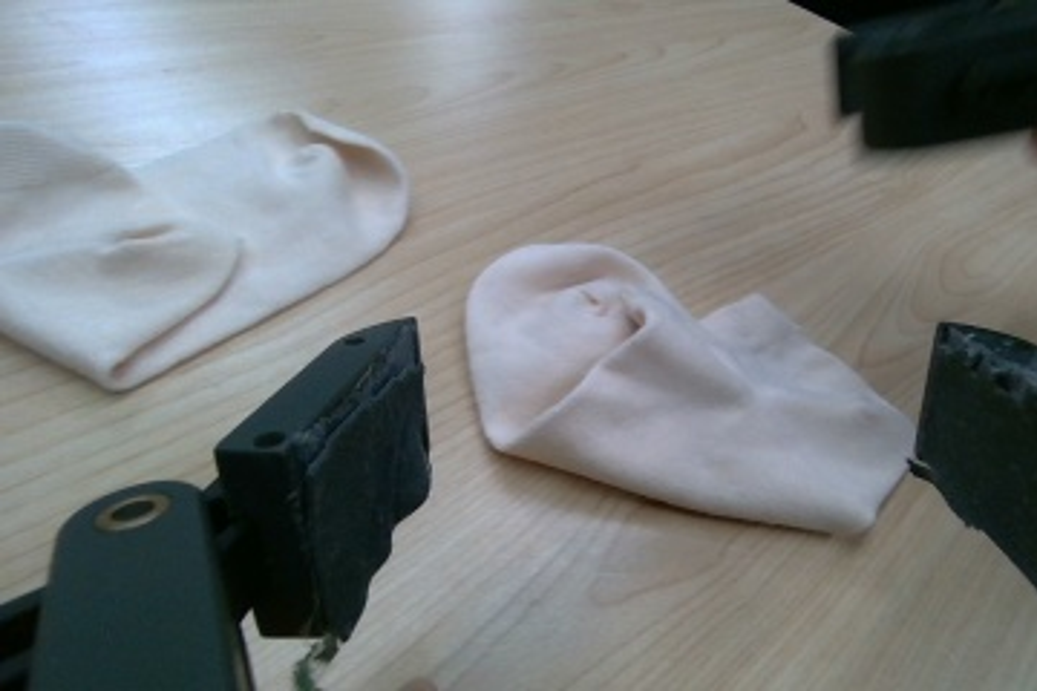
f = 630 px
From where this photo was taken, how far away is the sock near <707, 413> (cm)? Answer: The distance from the camera to the sock near <707, 413> is 17.1 cm.
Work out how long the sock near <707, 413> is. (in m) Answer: The span of the sock near <707, 413> along its longest direction is 0.135 m.
